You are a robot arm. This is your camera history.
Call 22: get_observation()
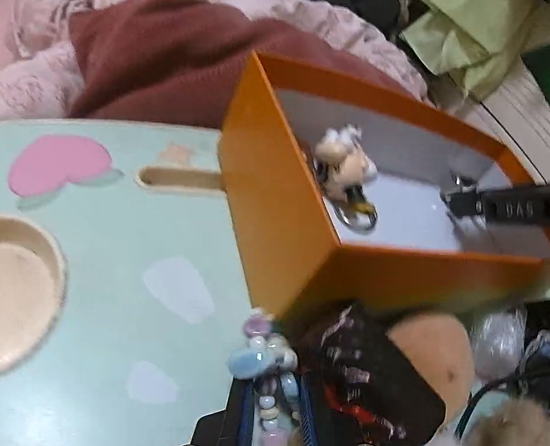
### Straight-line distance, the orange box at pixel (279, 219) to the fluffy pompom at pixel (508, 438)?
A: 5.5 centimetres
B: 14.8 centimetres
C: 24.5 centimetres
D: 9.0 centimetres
B

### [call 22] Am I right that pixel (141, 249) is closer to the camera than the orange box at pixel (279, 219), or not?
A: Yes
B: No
B

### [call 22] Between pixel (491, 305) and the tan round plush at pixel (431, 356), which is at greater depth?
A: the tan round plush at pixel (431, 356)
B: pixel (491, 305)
B

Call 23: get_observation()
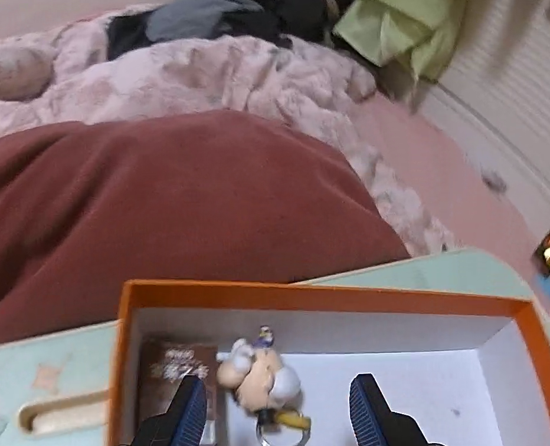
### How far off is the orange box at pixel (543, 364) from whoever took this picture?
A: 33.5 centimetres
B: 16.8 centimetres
B

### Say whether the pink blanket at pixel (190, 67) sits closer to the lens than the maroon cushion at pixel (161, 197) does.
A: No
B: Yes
A

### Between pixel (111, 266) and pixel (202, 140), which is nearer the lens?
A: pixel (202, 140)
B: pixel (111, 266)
B

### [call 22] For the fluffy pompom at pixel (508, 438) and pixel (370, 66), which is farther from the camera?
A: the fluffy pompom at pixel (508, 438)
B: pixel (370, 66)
B

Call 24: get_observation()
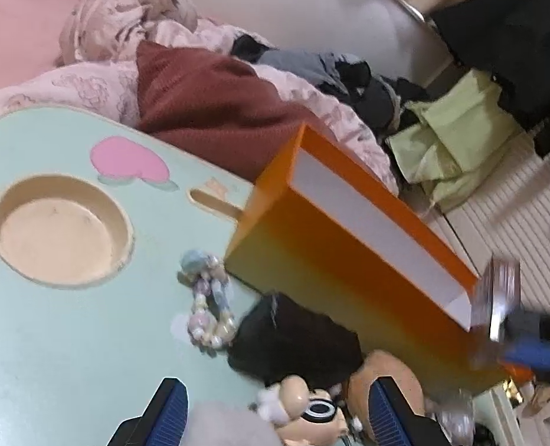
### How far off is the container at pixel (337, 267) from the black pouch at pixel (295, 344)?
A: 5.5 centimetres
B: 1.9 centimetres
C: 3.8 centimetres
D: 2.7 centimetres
A

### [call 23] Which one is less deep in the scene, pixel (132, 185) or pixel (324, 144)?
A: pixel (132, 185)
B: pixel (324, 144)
A

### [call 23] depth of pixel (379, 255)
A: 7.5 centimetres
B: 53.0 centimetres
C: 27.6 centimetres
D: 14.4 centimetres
C

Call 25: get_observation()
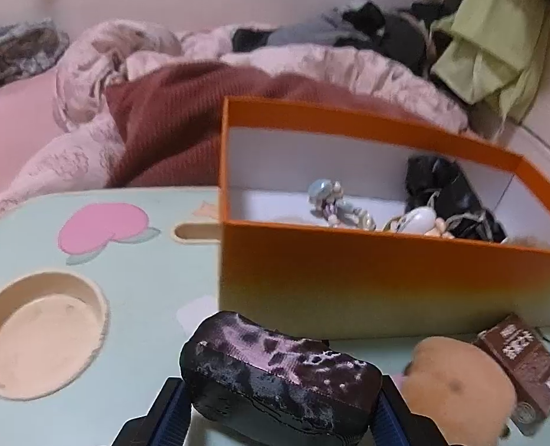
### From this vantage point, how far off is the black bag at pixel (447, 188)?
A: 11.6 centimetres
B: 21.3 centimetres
B

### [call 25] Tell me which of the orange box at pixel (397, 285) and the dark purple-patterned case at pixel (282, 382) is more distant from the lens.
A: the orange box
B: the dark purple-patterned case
A

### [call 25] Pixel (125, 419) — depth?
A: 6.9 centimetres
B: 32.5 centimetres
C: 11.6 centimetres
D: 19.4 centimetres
C

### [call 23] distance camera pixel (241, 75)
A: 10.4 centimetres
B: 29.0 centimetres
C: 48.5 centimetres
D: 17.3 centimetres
C

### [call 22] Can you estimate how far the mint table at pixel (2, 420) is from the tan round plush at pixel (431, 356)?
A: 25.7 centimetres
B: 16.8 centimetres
B

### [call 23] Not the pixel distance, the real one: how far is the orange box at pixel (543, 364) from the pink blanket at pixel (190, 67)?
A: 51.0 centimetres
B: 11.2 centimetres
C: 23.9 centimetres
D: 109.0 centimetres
A

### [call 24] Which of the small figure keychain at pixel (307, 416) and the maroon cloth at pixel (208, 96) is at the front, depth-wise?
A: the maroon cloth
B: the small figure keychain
B

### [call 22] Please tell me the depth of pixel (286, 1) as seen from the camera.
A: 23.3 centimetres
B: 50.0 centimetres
B

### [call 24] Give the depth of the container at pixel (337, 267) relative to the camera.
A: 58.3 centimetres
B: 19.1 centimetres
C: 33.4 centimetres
B

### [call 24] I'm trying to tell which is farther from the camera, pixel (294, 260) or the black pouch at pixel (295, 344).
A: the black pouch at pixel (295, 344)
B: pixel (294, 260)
B

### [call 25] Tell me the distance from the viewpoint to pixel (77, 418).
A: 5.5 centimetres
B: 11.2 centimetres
B

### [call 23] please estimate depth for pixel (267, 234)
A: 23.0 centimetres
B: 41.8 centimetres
A

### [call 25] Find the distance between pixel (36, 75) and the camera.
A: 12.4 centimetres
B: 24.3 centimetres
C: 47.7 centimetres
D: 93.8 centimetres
D

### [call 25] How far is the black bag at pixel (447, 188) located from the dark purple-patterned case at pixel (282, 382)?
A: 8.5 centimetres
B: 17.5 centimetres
B

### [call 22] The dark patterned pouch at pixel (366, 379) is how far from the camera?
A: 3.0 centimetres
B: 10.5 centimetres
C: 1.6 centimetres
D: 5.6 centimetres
B

